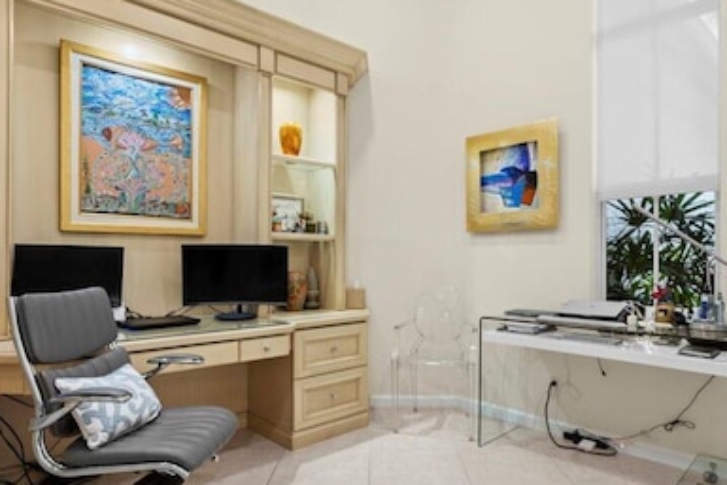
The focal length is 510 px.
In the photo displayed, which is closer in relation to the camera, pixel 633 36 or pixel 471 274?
pixel 633 36

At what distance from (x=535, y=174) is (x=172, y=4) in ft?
8.29

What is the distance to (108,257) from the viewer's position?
9.14 ft

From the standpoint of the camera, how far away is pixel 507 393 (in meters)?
3.76

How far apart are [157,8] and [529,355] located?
3261mm

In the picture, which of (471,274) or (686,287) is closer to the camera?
(686,287)

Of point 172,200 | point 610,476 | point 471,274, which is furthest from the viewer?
point 471,274

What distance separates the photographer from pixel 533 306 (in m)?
3.58

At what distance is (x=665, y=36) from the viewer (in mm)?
3069

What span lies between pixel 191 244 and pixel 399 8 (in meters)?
2.48

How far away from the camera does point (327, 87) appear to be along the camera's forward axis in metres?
3.86

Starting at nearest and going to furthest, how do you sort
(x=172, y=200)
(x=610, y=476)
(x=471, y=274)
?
(x=610, y=476)
(x=172, y=200)
(x=471, y=274)

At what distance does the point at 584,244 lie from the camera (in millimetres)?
3344

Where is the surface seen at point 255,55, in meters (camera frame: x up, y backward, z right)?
(1.24, -3.45, -0.71)

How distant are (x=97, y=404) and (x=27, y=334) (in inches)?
15.4

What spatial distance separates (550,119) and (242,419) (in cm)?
295

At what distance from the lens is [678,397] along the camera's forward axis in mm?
2922

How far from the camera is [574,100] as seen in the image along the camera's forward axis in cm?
341

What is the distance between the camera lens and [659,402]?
9.82ft

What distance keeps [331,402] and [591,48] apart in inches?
113

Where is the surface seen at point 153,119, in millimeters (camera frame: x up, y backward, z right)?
(751, -3187, -1290)

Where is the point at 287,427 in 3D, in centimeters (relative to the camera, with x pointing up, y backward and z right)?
(-116, -318, -47)
